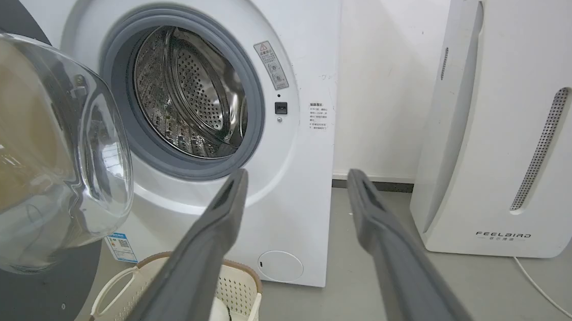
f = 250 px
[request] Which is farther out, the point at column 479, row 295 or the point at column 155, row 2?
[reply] The point at column 479, row 295
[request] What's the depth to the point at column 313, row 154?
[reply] 46.2 centimetres
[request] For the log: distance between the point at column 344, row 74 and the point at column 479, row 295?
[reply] 75.7 centimetres
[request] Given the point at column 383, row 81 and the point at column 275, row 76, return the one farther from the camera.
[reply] The point at column 383, row 81
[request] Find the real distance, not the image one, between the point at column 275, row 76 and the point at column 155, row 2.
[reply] 23.2 centimetres
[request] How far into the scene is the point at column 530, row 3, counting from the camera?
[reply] 42.5 centimetres
